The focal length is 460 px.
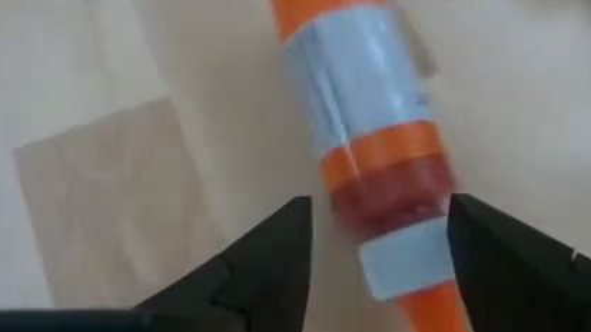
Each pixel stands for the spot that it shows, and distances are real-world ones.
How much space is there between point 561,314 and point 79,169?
0.131 metres

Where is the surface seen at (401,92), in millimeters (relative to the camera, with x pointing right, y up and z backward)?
(27, 18, -114)

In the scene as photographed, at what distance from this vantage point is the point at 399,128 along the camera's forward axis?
111 millimetres

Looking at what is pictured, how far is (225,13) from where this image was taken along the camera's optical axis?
0.536 ft

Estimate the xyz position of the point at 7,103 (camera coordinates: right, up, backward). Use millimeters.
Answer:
(-87, 19, -149)

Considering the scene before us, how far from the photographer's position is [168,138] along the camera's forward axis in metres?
0.148

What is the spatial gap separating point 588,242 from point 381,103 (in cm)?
9.1

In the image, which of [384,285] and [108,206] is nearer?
[384,285]

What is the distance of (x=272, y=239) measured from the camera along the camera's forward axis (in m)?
0.082

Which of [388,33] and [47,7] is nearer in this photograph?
[388,33]

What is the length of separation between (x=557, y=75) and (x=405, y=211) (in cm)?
10.1

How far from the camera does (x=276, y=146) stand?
5.86 inches

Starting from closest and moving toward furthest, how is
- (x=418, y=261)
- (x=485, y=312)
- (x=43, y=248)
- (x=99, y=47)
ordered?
(x=485, y=312), (x=418, y=261), (x=43, y=248), (x=99, y=47)

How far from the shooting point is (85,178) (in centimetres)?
14.3

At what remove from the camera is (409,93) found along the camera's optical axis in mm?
115

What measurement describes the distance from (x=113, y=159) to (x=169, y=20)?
52mm

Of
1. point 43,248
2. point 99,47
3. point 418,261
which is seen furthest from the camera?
point 99,47

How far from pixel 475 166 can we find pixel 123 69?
0.120 metres

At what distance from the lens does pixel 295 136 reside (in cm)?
15.0

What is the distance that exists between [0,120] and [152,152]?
0.150ft

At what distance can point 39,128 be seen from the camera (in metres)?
0.147

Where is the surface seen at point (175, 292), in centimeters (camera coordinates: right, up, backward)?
(-1.6, -1.7, -6.5)

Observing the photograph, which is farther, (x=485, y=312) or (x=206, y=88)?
(x=206, y=88)
